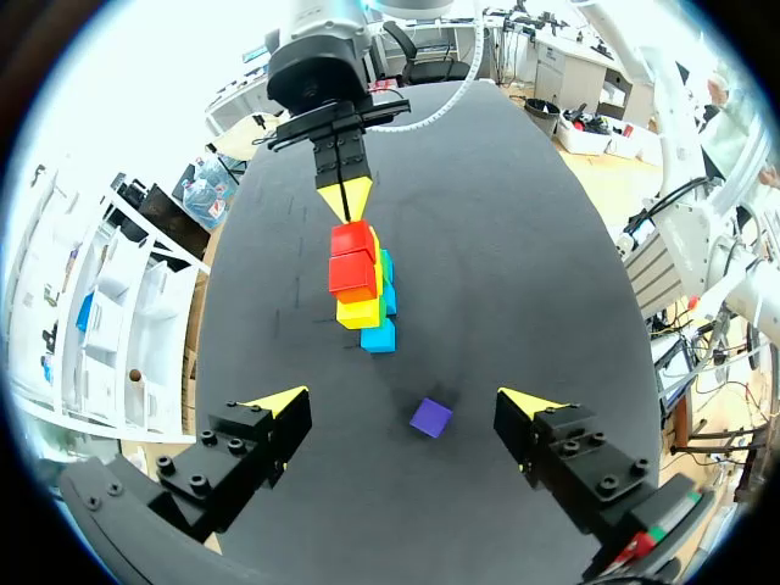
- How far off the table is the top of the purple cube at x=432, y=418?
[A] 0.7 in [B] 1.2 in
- B
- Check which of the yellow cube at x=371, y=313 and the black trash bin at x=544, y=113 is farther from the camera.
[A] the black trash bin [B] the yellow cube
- A
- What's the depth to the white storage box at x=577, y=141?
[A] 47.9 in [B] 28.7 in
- A
